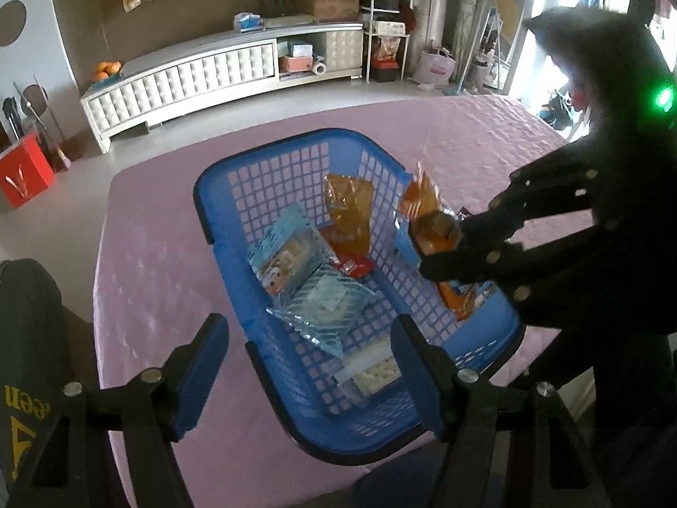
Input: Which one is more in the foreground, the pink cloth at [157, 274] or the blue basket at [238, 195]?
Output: the blue basket
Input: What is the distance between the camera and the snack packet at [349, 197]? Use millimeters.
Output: 292 millimeters
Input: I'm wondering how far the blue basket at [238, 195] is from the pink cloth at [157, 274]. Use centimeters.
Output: 15.6 centimeters
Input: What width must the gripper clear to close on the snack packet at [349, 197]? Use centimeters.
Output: 4.4 centimeters
